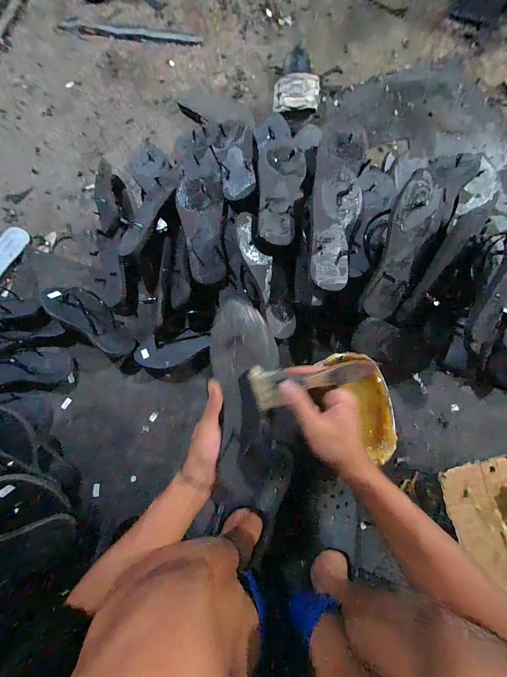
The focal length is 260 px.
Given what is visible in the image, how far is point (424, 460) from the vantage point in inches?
19.76

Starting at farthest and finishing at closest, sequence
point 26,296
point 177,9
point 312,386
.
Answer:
1. point 177,9
2. point 26,296
3. point 312,386

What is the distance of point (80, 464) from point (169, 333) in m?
0.32

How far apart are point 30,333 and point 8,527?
36.5 centimetres

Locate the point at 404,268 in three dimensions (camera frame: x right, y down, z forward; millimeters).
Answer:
(262, -122, 444)

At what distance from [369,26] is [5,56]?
1.09 m

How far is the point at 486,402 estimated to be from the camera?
52.0 centimetres

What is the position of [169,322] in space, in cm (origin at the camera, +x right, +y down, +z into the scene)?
(-18.1, -3.4, 54.8)

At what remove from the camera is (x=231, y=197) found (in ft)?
1.65

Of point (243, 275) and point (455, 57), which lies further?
point (455, 57)

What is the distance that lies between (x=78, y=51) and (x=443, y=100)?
1.08 meters

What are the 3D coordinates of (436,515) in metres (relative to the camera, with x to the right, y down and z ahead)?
(0.346, 0.335, 0.483)

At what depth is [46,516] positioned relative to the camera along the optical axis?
45.0 cm

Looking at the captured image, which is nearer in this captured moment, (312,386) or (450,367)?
(312,386)

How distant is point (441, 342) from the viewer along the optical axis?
0.54 metres

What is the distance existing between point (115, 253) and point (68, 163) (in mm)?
366

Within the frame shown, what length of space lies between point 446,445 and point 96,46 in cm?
143.9

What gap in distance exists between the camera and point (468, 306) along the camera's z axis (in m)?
0.49

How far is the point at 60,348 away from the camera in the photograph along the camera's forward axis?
1.887 feet

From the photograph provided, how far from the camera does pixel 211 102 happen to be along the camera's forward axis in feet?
2.33

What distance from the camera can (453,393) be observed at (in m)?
0.53

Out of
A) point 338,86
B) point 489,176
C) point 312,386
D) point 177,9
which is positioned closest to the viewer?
point 312,386

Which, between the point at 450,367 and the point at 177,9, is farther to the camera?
the point at 177,9
